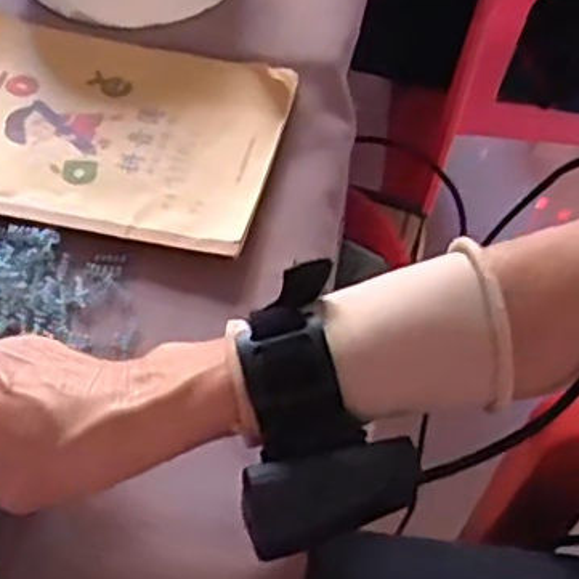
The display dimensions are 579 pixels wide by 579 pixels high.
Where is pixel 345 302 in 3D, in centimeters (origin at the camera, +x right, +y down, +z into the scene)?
(2.3, 0.5, 38.2)

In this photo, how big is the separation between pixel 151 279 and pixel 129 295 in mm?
16

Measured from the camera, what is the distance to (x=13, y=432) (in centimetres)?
35.7

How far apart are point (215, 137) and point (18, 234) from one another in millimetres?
127

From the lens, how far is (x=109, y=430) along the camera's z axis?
36.1 centimetres

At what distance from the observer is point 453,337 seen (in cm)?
36.9

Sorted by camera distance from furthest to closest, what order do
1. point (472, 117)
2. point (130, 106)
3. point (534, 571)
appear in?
point (472, 117)
point (130, 106)
point (534, 571)

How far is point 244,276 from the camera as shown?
1.599ft

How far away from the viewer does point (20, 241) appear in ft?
1.607

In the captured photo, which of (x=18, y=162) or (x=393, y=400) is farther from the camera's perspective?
(x=18, y=162)

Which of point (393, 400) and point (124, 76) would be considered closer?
point (393, 400)

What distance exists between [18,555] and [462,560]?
0.725 ft

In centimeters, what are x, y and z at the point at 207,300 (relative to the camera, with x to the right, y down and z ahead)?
(-4.3, 0.6, 48.7)

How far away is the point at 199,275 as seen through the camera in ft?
1.601

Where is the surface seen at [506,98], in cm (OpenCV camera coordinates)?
(20.4, -18.0, 86.3)

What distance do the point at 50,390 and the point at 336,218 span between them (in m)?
0.228

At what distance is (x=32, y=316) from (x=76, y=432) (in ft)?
0.417

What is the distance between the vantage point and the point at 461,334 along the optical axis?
1.207ft

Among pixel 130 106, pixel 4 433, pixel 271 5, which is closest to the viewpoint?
pixel 4 433

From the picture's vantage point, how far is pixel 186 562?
404 mm

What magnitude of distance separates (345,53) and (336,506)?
331mm

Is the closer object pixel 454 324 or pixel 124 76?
pixel 454 324

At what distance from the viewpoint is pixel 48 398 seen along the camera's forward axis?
1.185ft
